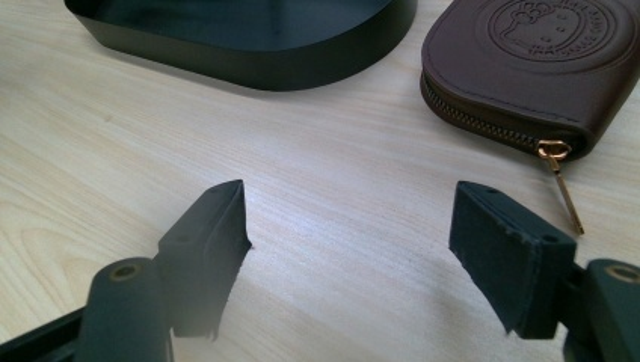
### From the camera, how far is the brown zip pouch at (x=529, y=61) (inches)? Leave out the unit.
5.5

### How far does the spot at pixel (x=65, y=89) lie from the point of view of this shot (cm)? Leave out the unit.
24.5

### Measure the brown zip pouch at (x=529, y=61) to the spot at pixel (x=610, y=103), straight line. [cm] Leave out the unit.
3.4

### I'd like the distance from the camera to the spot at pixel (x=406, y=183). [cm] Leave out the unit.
15.0

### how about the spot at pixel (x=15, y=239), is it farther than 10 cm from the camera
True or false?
True

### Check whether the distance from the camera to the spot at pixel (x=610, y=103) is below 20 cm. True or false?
True

